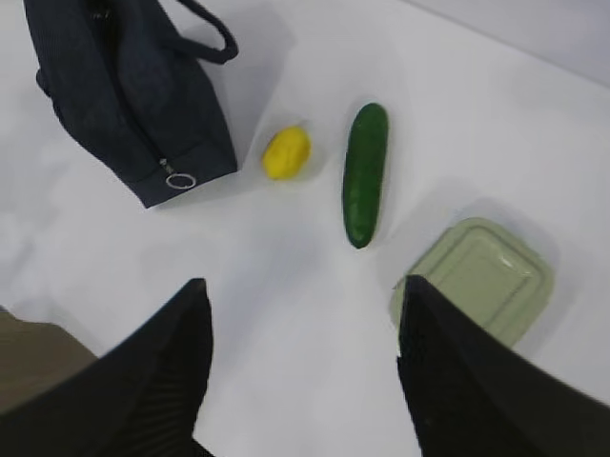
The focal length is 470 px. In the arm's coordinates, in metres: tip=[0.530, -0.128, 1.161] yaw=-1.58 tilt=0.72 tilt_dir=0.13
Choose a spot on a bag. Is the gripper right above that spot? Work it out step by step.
Bag: pixel (124, 80)
Where the gripper would land: (340, 337)
Gap right in the picture ≈ -0.178 m
Gap up in the picture ≈ 0.216 m
Picture right, in the arm's axes = (cos(yaw), sin(yaw)) = (cos(-1.58), sin(-1.58)) = (-0.009, -1.000)
Picture up, in the arm's axes = (-sin(yaw), cos(yaw)) = (1.000, -0.009)
Move = gap right × picture right + gap up × picture up = -0.178 × (-0.009, -1.000) + 0.216 × (1.000, -0.009) = (0.218, 0.176) m
Target = tip + move = (0.530, -0.128) + (0.218, 0.176) = (0.748, 0.048) m
Length of the move = √(0.218² + 0.176²) = 0.280 m
Lined up (within 0.02 m)? 0.280 ≥ 0.02, so no
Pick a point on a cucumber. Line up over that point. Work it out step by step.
Cucumber: pixel (365, 161)
Where the gripper would land: (340, 337)
Gap right in the picture ≈ 0.033 m
Gap up in the picture ≈ 0.182 m
Picture right, in the arm's axes = (cos(yaw), sin(yaw)) = (cos(-1.58), sin(-1.58)) = (-0.009, -1.000)
Picture up, in the arm's axes = (-sin(yaw), cos(yaw)) = (1.000, -0.009)
Move = gap right × picture right + gap up × picture up = 0.033 × (-0.009, -1.000) + 0.182 × (1.000, -0.009) = (0.182, -0.035) m
Target = tip + move = (0.530, -0.128) + (0.182, -0.035) = (0.712, -0.163) m
Length of the move = √(0.182² + (-0.035)²) = 0.185 m
Lined up before moving (within 0.02 m)? 0.185 ≥ 0.02, so no
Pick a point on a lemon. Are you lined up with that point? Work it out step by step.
Lemon: pixel (289, 149)
Where the gripper would land: (340, 337)
Gap right in the picture ≈ -0.050 m
Gap up in the picture ≈ 0.202 m
Picture right, in the arm's axes = (cos(yaw), sin(yaw)) = (cos(-1.58), sin(-1.58)) = (-0.009, -1.000)
Picture up, in the arm's axes = (-sin(yaw), cos(yaw)) = (1.000, -0.009)
Move = gap right × picture right + gap up × picture up = -0.050 × (-0.009, -1.000) + 0.202 × (1.000, -0.009) = (0.202, 0.048) m
Target = tip + move = (0.530, -0.128) + (0.202, 0.048) = (0.732, -0.080) m
Length of the move = √(0.202² + 0.048²) = 0.208 m
Lined up (within 0.02 m)? 0.208 ≥ 0.02, so no
